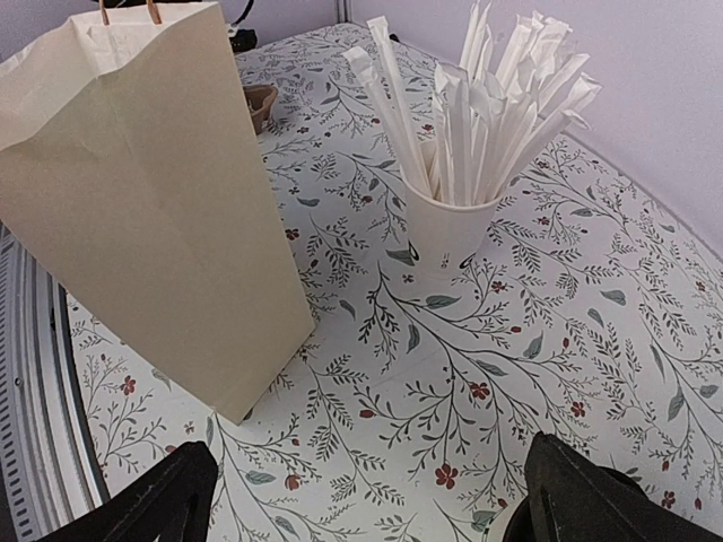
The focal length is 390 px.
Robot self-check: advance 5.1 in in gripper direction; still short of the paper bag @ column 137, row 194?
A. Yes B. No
B
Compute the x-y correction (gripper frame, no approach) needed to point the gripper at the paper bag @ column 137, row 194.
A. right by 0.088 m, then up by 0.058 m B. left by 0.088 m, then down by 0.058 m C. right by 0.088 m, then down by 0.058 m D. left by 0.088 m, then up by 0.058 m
D
